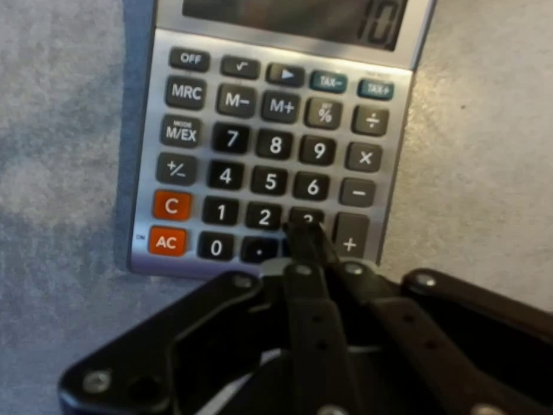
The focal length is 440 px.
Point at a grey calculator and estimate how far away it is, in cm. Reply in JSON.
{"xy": [259, 165], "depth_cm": 16.9}
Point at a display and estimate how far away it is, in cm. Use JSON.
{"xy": [292, 12], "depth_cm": 16.2}
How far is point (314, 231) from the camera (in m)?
0.157
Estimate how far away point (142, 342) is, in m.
0.096
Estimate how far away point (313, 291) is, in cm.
11.5
